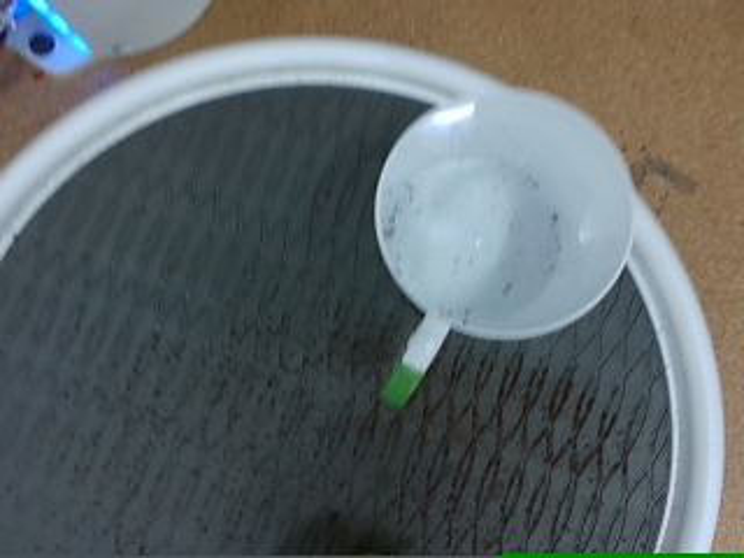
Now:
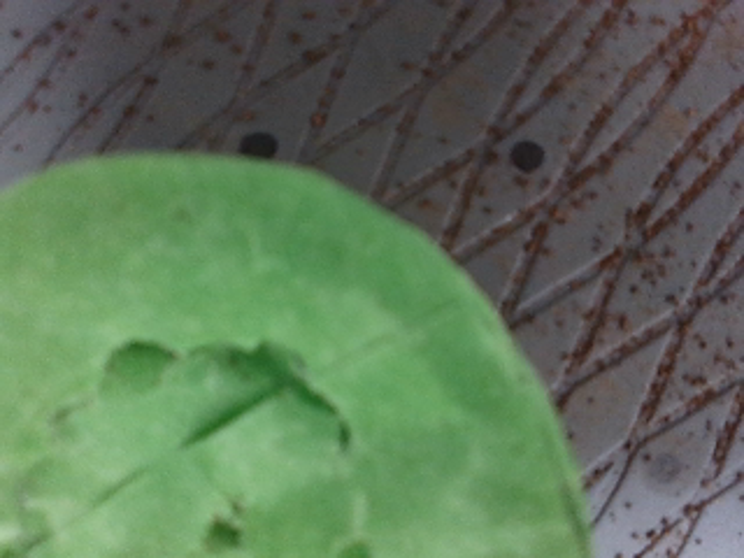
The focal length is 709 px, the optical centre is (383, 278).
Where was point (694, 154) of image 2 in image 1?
[459, 477]
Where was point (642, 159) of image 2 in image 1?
[445, 484]
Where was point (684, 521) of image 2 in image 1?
out of view
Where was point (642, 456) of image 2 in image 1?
out of view
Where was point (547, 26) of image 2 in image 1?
[405, 455]
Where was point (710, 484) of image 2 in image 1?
out of view
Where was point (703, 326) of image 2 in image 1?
[480, 527]
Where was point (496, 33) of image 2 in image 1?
[391, 462]
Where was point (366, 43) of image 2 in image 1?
[356, 478]
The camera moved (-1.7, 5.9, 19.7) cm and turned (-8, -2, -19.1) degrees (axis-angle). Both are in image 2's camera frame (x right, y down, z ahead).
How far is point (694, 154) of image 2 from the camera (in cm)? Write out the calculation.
Same point in image 1: (459, 477)
Lens distortion: small
Without the rotation = (459, 477) rotated by (8, 2, 19.1) degrees = (430, 393)
Shift in x = 430 - 694 = -264 px
Pixels from centre = 430 - 383 = 47 px
Depth = (focal length · move right - pixels from centre · move ahead) / shift = (709 · (-1.7) - 47 · 19.7) / (-264) = (-1205.3 - 925.9) / (-264) = -2131.2 / (-264) = 8.1 cm
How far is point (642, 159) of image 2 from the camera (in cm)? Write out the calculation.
Same point in image 1: (445, 484)
Lens distortion: small
Without the rotation = (445, 484) rotated by (8, 2, 19.1) degrees = (414, 395)
Shift in y = 395 - 159 = 236 px
Pixels from centre = 395 - 278 = 117 px
Depth = (focal length · move down - pixels from centre · move ahead) / shift = (709 · 5.9 - 117 · 19.7) / 236 = (4183.1 - 2304.9) / 236 = 1878.2 / 236 = 8.0 cm
